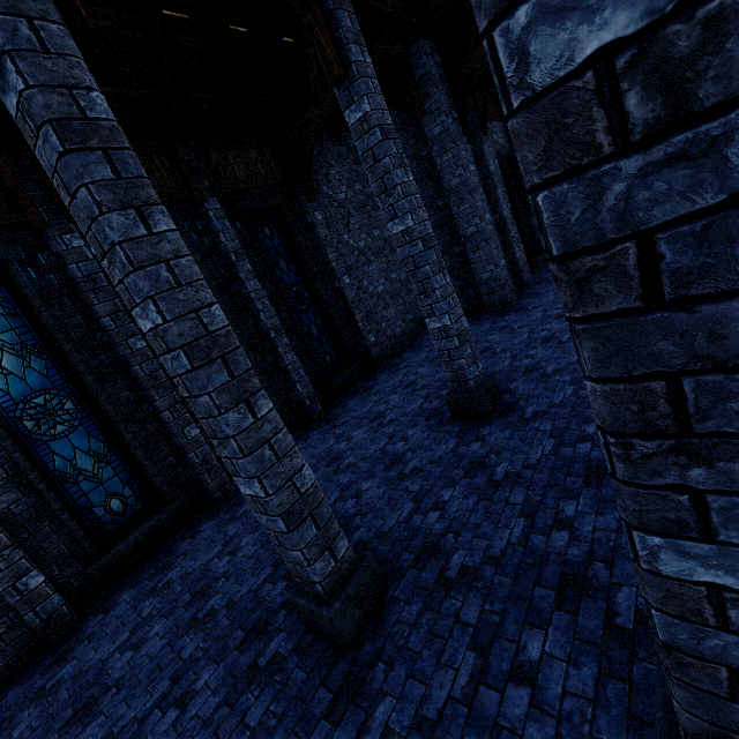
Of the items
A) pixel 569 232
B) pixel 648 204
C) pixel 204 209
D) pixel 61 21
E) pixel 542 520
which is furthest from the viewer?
pixel 204 209

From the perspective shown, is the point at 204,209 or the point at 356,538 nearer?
the point at 356,538

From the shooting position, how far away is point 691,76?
2.53ft

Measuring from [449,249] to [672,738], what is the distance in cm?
1220

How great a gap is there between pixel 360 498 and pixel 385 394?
402cm

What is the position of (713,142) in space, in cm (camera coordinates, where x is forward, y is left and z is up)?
(80, -74, 49)

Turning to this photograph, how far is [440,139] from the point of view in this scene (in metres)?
10.8

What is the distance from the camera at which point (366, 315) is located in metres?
11.7

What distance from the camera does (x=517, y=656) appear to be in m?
2.88

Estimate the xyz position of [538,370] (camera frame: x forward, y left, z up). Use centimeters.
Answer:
(717, -328, -1)

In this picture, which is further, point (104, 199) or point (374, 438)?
point (374, 438)

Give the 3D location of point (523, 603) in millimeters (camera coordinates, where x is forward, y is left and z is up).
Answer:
(3236, -1350, -2048)

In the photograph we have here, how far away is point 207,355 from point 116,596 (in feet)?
18.6

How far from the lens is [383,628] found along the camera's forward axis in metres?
3.56

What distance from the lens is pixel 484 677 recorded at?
112 inches

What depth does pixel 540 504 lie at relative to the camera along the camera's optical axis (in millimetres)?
4156

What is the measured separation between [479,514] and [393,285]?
9736 mm

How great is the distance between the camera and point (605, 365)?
1.13 meters

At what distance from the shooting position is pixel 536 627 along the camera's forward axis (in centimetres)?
302

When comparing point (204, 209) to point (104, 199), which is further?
point (204, 209)

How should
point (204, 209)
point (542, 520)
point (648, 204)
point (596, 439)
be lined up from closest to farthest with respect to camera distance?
point (648, 204)
point (542, 520)
point (596, 439)
point (204, 209)

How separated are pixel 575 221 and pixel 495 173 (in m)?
13.5

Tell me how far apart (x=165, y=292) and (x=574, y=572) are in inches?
163
